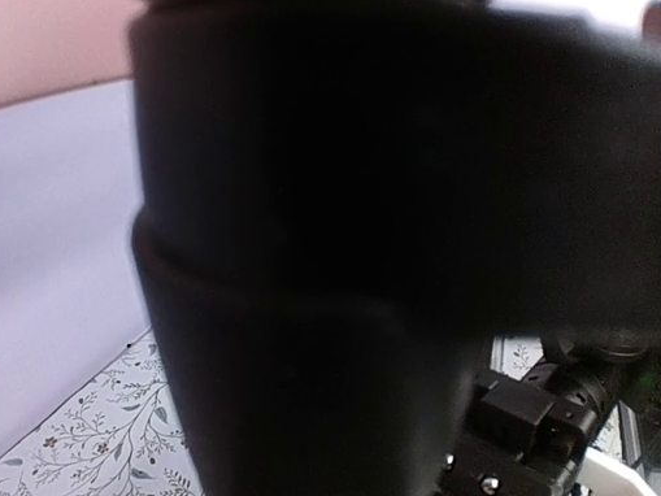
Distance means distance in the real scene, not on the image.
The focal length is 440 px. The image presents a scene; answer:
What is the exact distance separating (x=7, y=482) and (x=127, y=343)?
0.966 ft

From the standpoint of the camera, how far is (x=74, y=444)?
1.474 ft

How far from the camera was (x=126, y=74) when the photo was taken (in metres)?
0.531

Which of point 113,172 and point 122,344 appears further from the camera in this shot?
point 122,344

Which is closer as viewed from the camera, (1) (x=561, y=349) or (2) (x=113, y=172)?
(1) (x=561, y=349)

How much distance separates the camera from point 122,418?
49.7 centimetres

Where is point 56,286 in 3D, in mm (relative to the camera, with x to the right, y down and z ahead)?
(-349, 54, 492)

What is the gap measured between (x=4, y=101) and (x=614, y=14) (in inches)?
30.84

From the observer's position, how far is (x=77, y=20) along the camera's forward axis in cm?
43.0

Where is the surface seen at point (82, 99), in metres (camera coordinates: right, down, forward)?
(-0.311, -0.183, 0.473)

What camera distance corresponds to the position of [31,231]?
0.444 m

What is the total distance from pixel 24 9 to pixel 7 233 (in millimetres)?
255

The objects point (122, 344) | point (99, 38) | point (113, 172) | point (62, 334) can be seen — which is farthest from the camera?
point (122, 344)

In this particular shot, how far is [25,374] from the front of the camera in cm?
45.4

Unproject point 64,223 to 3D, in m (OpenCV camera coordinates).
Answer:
(-0.335, -0.026, 0.489)

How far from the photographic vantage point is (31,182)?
430mm

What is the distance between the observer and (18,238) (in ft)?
1.401

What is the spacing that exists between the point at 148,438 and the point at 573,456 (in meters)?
0.487

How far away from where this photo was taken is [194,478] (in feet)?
1.395

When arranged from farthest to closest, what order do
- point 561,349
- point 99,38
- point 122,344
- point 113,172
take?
point 122,344
point 113,172
point 99,38
point 561,349

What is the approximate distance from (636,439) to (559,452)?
1.593ft

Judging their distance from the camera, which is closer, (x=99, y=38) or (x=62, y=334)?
(x=99, y=38)

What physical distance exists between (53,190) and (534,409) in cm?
53.6
